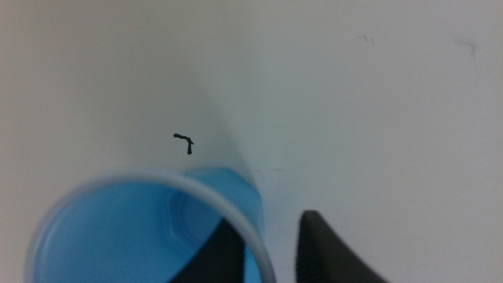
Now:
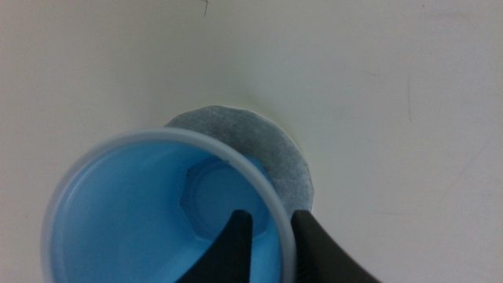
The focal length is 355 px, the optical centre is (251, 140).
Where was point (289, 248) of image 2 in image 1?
on the gripper
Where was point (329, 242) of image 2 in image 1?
on the gripper
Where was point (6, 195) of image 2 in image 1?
out of view
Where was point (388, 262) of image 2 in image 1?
out of view
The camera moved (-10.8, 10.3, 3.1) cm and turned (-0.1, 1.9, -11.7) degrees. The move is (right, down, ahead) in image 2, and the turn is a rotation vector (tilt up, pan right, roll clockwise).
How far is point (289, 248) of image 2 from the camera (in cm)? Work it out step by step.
Match in image 1: it moves with the camera, so can't triangulate
Depth by eye ≈ 11.4 cm
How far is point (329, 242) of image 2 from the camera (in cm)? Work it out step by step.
Match in image 1: it moves with the camera, so can't triangulate
Depth by eye ≈ 9.3 cm
